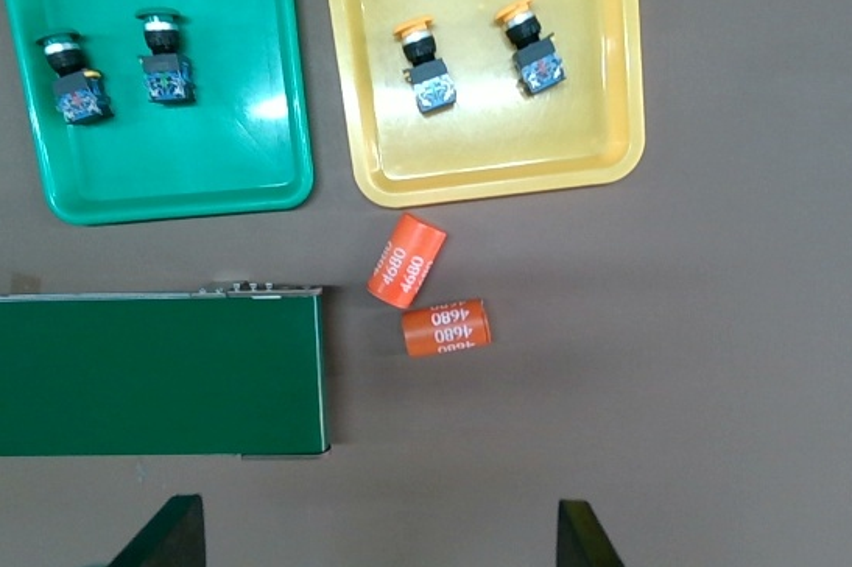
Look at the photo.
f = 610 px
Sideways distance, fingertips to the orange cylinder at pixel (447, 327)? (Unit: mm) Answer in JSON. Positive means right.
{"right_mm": 35}
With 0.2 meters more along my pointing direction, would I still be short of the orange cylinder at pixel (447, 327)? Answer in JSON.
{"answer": true}
